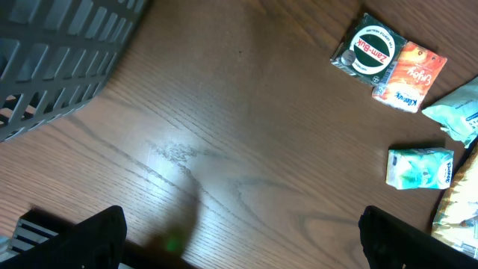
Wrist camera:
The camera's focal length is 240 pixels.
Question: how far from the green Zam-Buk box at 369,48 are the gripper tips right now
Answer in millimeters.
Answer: Distance is 282 mm.

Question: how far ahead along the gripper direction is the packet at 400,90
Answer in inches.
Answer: 8.6 in ahead.

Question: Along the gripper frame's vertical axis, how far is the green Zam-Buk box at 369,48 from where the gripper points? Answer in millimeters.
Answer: Go 38 mm up.

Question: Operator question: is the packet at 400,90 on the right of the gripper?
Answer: yes

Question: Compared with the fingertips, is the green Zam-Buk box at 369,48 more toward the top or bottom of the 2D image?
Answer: The green Zam-Buk box at 369,48 is closer to the top edge than the fingertips.

